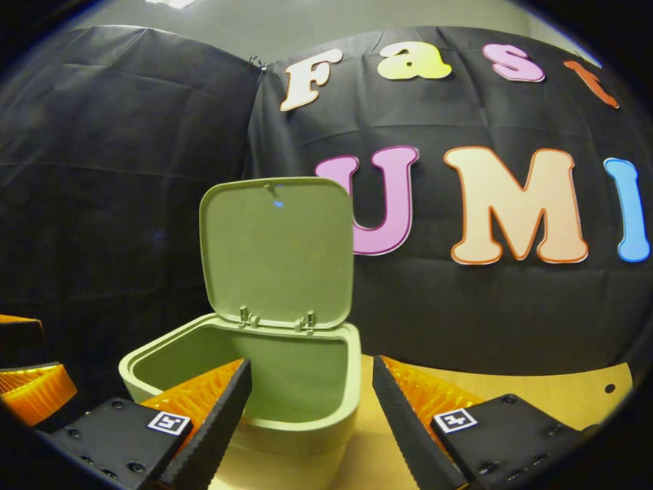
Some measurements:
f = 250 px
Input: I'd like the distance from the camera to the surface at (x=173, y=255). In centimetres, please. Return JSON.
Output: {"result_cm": 61.6}
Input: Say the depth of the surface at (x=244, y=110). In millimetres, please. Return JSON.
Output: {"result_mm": 806}
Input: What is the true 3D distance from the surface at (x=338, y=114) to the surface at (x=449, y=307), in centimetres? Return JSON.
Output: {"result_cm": 67.2}
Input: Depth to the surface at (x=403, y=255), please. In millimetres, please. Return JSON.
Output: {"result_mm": 561}
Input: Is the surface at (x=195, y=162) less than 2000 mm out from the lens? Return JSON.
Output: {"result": true}
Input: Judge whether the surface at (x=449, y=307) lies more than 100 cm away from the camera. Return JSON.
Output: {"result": false}
